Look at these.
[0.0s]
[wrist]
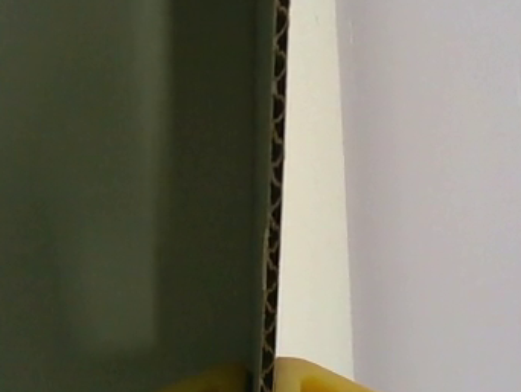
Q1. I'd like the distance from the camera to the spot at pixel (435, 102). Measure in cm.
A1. Around 42.8 cm

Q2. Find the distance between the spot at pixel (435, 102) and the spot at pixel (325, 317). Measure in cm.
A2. Around 17.2 cm

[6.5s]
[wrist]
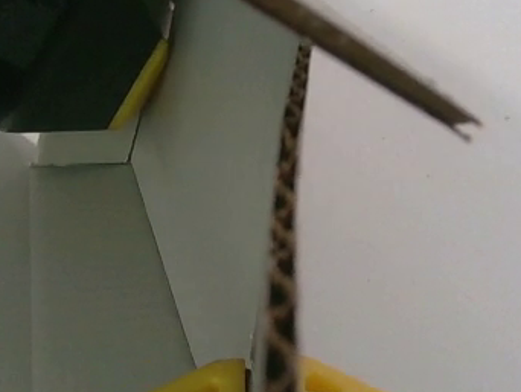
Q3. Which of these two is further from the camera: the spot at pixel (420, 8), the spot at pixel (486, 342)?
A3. The spot at pixel (420, 8)

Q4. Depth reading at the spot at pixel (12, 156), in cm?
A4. Around 24.2 cm

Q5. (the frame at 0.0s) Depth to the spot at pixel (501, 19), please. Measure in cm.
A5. Around 40.1 cm

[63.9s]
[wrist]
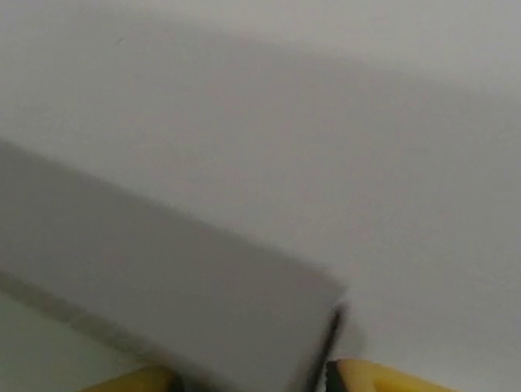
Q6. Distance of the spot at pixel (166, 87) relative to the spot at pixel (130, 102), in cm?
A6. Around 1.6 cm

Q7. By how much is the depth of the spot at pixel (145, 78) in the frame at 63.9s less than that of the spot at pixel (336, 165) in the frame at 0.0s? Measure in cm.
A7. 19.6 cm

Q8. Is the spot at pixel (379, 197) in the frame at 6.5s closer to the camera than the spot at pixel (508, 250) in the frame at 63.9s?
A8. No

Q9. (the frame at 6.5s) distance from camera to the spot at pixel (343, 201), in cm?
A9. Around 24.0 cm

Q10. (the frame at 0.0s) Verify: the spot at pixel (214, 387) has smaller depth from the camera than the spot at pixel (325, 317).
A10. Yes

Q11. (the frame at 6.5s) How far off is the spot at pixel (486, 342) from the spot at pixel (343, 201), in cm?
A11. Around 7.3 cm

